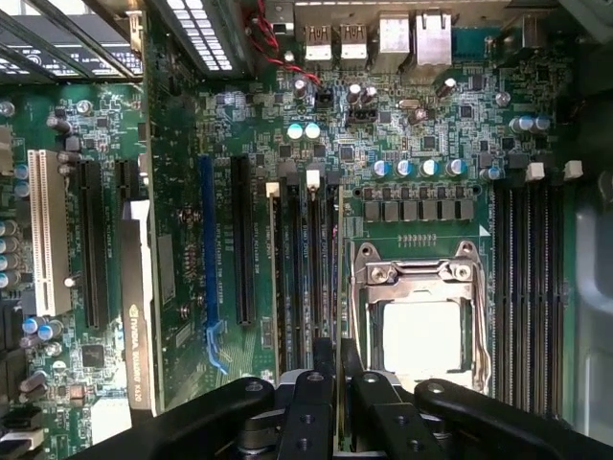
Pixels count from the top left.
Find the distance between the processor socket at (421,332) and the camera. [centimeters] Just the number. 20.4
Find the distance between the surface at (164,164) and the camera. [centimeters] Just the number. 14.6
Find the distance between the surface at (375,286) and the camera. [centimeters] Just the number. 20.5
